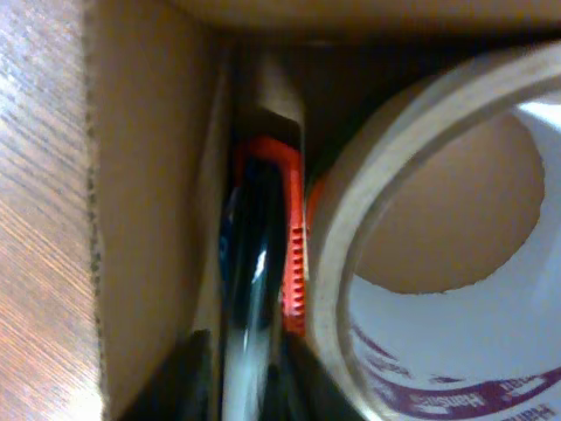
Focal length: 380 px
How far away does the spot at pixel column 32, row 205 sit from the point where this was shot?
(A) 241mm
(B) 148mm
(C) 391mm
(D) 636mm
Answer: B
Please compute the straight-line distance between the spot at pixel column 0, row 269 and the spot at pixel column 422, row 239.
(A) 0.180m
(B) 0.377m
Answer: A
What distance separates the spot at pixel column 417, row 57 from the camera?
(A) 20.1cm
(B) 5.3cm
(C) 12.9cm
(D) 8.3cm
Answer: C
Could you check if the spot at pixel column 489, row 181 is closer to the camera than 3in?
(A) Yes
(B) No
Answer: B
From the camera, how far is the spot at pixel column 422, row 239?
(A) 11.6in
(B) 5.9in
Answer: B
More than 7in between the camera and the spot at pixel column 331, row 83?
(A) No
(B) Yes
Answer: A
